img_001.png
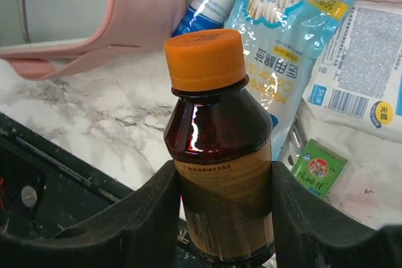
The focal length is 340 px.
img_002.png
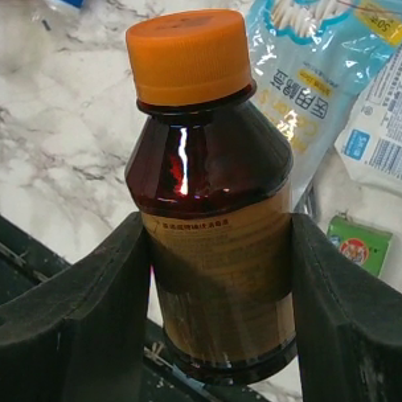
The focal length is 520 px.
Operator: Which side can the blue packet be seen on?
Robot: Right
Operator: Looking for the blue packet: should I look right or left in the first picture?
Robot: Right
